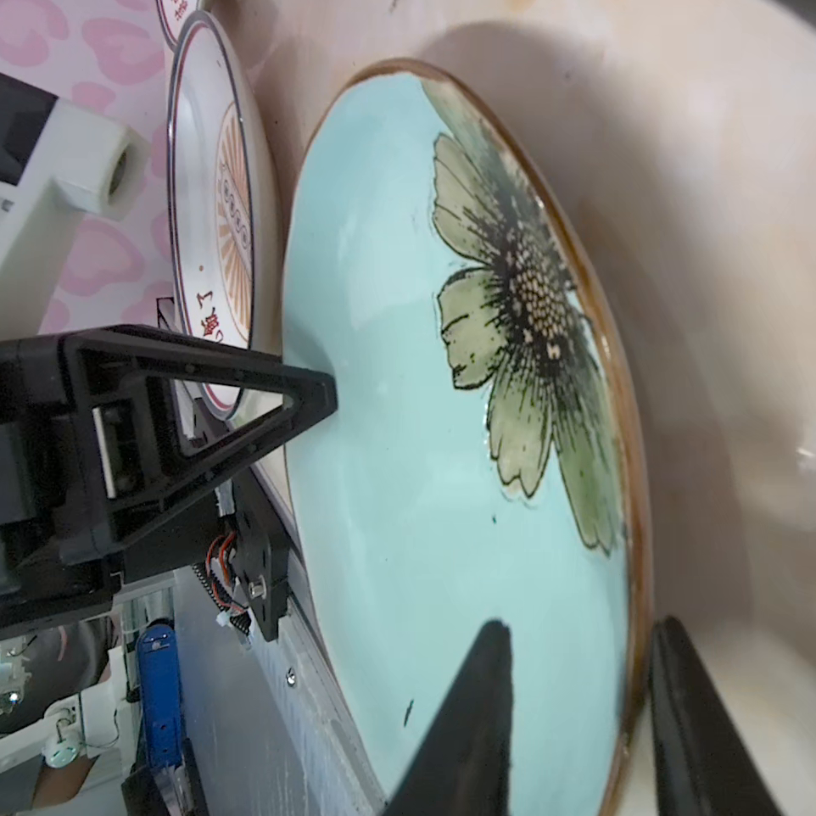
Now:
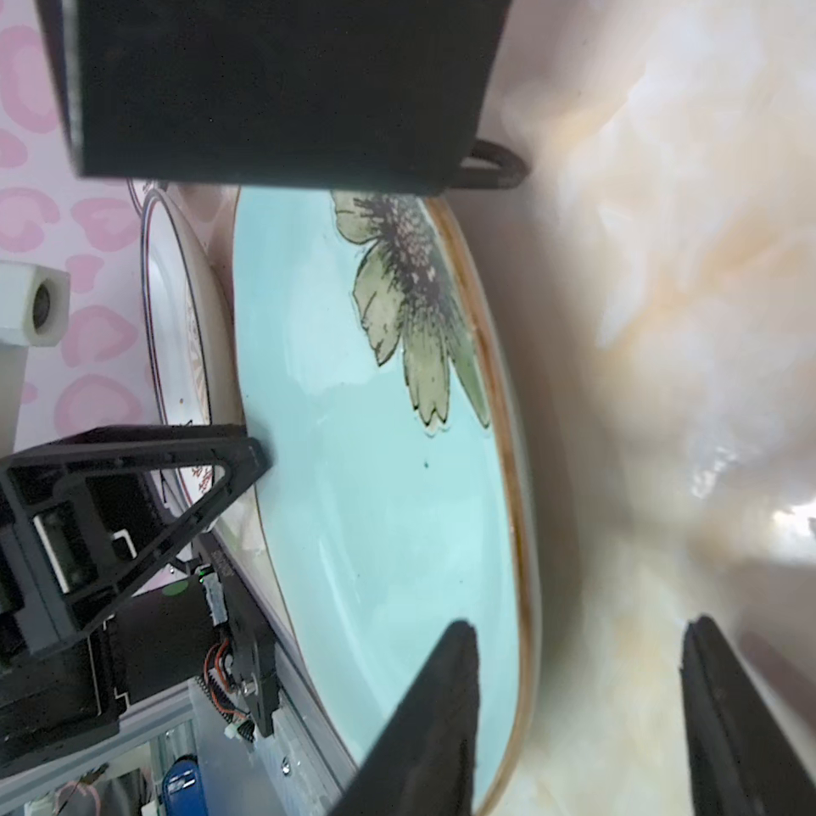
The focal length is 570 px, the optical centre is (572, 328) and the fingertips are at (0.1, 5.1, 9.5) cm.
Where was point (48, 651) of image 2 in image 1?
[78, 557]
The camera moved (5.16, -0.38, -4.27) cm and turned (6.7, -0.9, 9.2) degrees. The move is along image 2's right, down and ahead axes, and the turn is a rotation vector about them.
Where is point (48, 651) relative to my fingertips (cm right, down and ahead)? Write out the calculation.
Same point in image 1: (78, 557)
Lens distortion: small, but non-square pixels can throw off triangulation
Depth by eye ≈ 20.2 cm
Right of the camera ≈ -18.6 cm
Down from the camera ≈ 10.7 cm
Offset = (right, down, depth) - fingertips = (-18.6, 10.7, 20.2) - (0.1, 5.1, 9.5) = (-18.7, 5.6, 10.7) cm
Between the fingers? no
